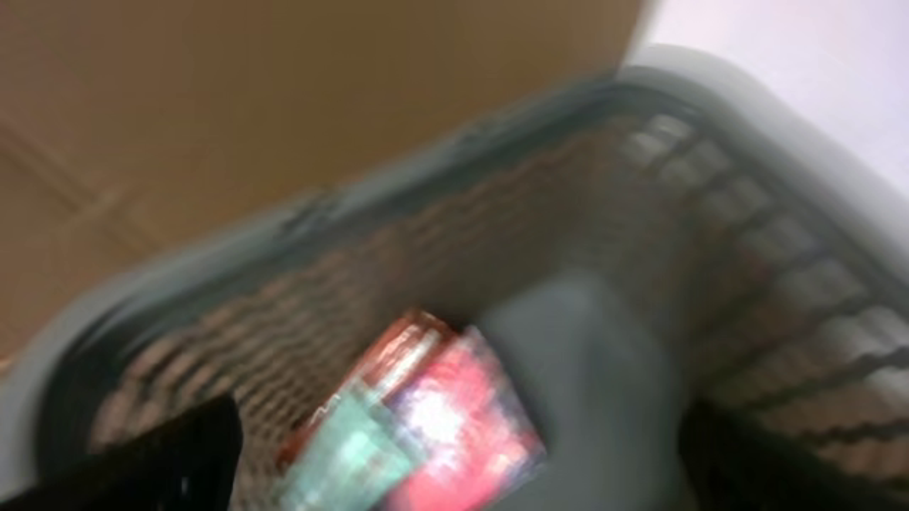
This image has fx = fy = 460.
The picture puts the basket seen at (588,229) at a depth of 42 centimeters.
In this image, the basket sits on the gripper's right.
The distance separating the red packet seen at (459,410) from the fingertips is 31 centimeters.
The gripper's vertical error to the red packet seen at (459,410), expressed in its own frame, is 22 centimeters down.
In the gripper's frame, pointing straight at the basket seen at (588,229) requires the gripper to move down.
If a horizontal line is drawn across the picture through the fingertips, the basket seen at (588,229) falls above it.
